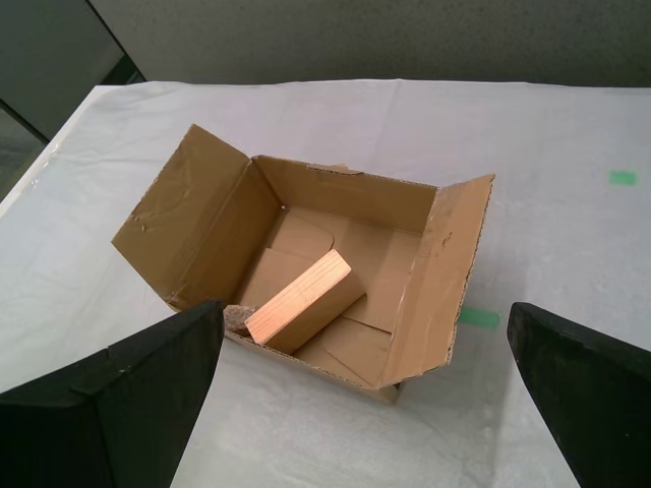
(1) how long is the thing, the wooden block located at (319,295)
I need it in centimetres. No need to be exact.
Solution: 12 cm
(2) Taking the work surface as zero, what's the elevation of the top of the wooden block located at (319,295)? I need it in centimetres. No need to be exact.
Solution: 7 cm
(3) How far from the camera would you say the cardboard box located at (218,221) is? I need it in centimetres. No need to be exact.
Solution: 44 cm
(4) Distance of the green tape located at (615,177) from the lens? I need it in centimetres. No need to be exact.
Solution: 46 cm
